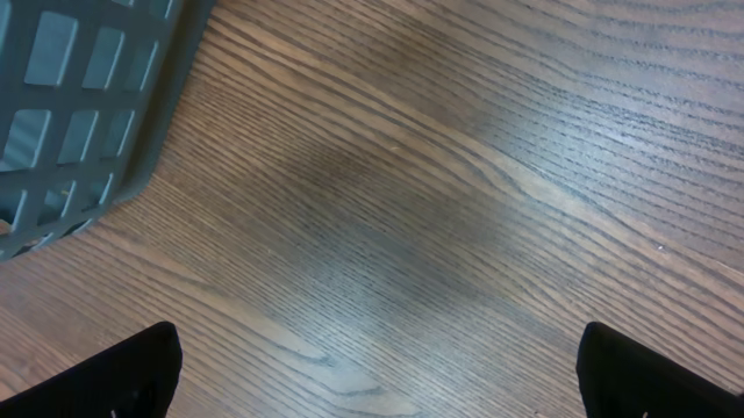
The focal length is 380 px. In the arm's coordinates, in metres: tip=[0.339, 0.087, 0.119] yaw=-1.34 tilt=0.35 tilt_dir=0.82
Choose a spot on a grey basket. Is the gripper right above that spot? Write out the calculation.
Grey basket: pixel (86, 100)
Spot straight below the gripper: (416, 233)
Error right in the picture ≈ -0.130 m
Error up in the picture ≈ 0.068 m
Picture right, in the arm's axes = (cos(yaw), sin(yaw)) = (cos(-1.34), sin(-1.34)) = (0.229, -0.973)
Picture up, in the arm's axes = (-sin(yaw), cos(yaw)) = (0.973, 0.229)
Move = error right × picture right + error up × picture up = -0.130 × (0.229, -0.973) + 0.068 × (0.973, 0.229) = (0.036, 0.142) m
Goal = tip + move = (0.339, 0.087) + (0.036, 0.142) = (0.375, 0.229) m
Distance to move = √(0.036² + 0.142²) = 0.146 m
Lined up (within 0.02 m)? 0.146 ≥ 0.02, so no
